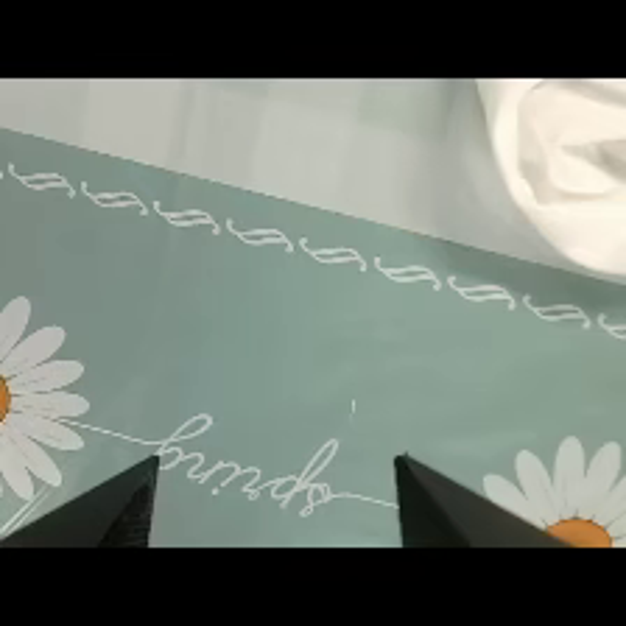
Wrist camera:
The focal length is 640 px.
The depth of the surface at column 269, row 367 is 0.32 metres.
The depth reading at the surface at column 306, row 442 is 0.33 metres.
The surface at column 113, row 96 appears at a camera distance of 0.29 metres.
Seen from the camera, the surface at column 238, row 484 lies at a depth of 0.34 metres.
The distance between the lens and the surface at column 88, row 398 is 0.33 metres.
